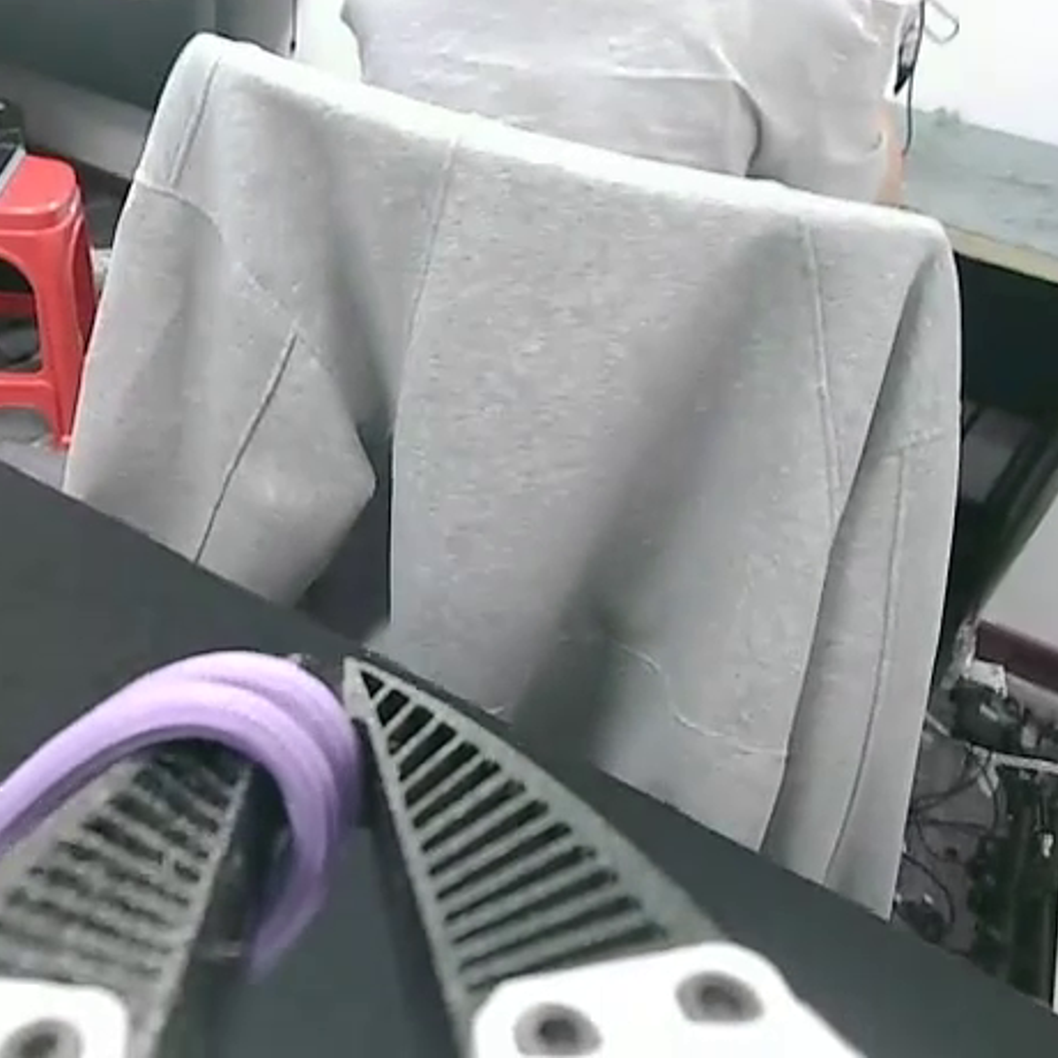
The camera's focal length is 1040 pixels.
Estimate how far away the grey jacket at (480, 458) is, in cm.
62.6
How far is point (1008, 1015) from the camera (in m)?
0.449
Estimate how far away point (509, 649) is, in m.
0.669
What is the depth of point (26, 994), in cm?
7.8
